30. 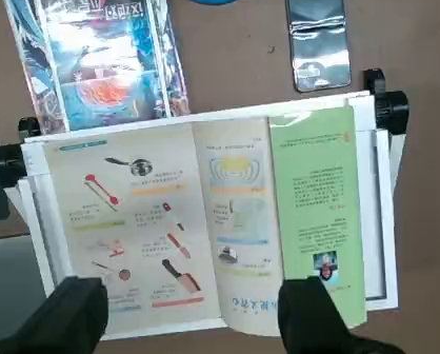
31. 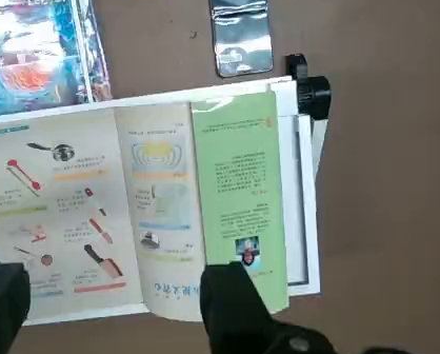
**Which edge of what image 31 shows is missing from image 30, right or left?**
right

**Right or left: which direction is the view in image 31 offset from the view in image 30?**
right

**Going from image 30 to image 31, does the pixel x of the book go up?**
no

